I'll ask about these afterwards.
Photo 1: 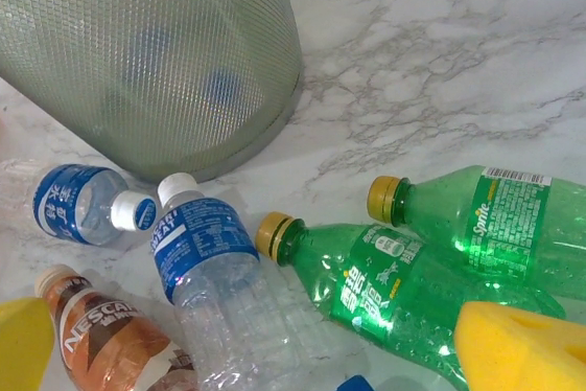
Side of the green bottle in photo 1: right.
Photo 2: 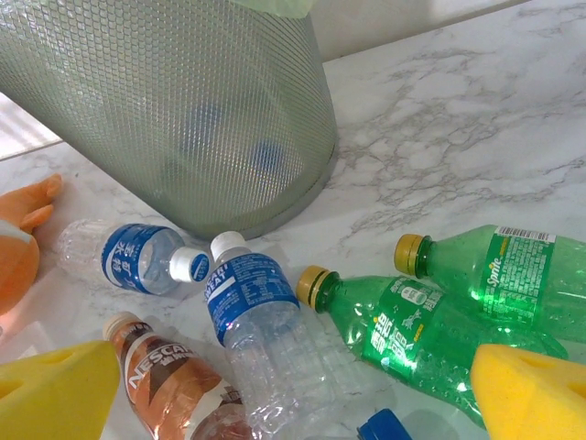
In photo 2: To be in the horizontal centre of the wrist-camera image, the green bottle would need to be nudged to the left.
